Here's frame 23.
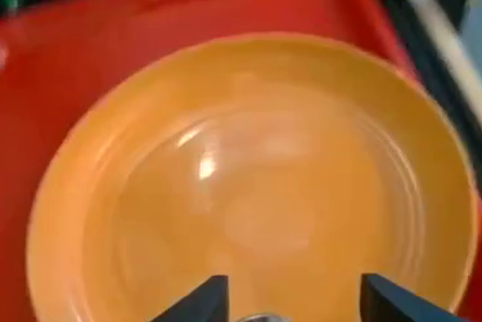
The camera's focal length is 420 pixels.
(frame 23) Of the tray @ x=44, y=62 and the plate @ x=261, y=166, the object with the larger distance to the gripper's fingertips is the tray.
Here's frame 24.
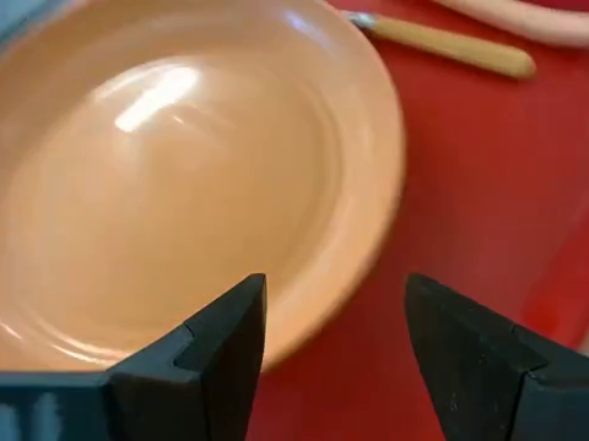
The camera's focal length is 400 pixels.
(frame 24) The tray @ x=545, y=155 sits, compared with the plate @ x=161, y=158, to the right in the photo.
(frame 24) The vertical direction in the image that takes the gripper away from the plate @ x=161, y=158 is down.
